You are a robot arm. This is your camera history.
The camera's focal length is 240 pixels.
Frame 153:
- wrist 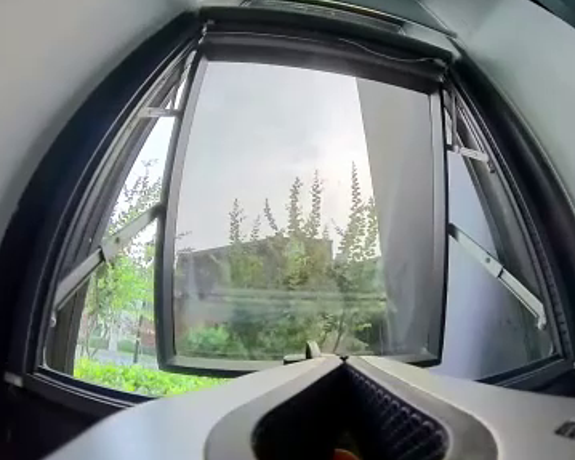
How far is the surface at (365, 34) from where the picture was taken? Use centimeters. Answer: 49.6 cm
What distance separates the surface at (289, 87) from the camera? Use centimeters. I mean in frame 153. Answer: 58.4 cm
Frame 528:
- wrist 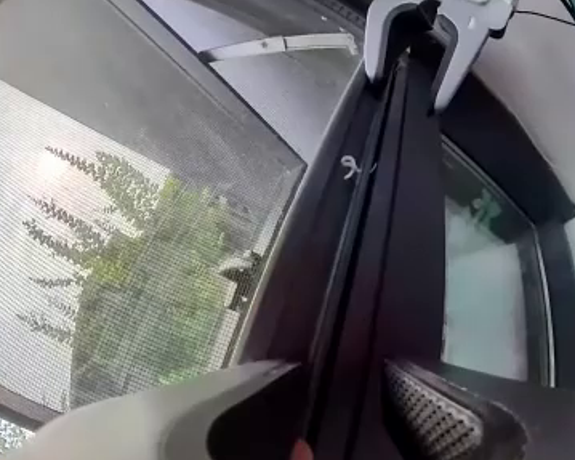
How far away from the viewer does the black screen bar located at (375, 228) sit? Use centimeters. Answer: 11.9 cm
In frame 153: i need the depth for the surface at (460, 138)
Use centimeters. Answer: 48.8 cm
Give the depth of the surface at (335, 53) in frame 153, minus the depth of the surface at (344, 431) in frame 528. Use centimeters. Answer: 44.9 cm
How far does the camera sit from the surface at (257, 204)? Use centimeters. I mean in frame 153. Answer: 55.4 cm
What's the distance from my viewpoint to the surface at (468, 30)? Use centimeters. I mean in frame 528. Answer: 13.6 cm
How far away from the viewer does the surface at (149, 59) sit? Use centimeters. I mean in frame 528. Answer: 43.0 cm
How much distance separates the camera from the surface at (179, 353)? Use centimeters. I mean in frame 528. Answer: 38.5 cm
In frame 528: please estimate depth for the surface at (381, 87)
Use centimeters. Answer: 18.8 cm
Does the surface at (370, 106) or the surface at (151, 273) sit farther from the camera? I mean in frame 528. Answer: the surface at (151, 273)
